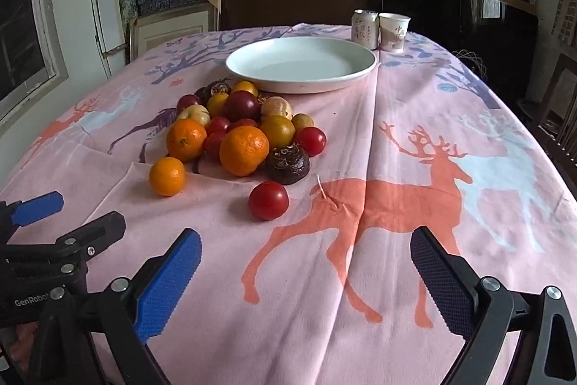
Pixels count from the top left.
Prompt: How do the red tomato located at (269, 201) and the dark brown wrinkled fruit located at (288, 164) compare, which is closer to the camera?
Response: The red tomato.

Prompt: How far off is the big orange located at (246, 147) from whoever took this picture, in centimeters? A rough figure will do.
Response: ~22 cm.

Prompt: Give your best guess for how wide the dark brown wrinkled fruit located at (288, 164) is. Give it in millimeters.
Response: ~41 mm.

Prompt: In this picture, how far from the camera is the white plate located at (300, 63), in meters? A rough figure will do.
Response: ~0.46 m.

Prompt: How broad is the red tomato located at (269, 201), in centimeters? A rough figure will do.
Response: ~3 cm.

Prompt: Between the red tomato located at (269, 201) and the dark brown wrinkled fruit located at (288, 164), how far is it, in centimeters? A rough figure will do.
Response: ~4 cm.

